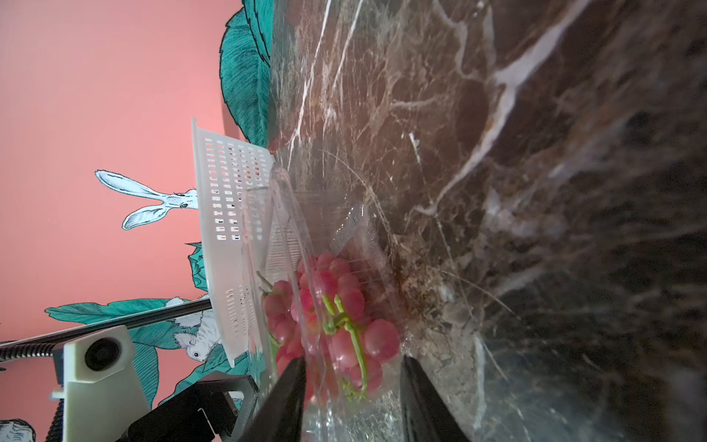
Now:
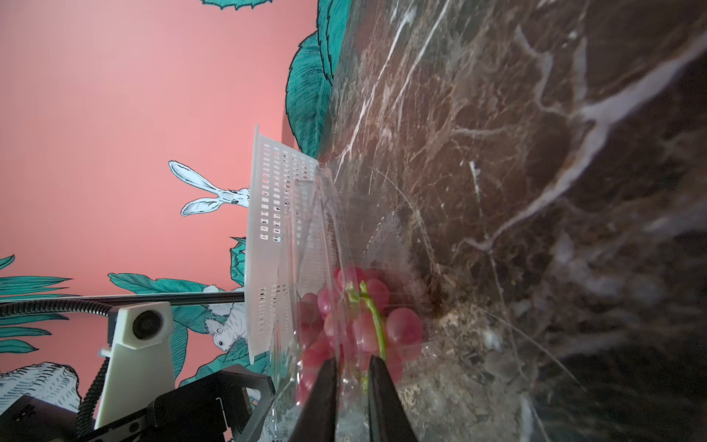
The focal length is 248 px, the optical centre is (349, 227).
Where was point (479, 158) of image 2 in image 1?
[417, 129]
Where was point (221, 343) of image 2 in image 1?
[196, 354]
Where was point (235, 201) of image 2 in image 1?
[184, 205]
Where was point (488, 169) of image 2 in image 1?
[426, 138]
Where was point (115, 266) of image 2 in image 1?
[53, 299]
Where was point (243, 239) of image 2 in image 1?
[200, 243]
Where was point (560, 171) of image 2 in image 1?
[483, 133]
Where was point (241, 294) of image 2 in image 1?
[208, 301]
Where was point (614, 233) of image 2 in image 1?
[527, 183]
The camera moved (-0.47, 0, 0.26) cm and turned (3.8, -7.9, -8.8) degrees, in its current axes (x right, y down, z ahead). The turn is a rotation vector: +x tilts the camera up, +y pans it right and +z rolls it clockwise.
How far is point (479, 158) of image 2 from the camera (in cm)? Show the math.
In image 1: (417, 129)
Lens distortion: small, but non-square pixels can throw off triangulation
Estimated depth ~ 11.0 cm
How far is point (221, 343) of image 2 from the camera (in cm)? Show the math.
In image 1: (196, 354)
Lens distortion: small, but non-square pixels can throw off triangulation
Estimated depth ~ 88.9 cm
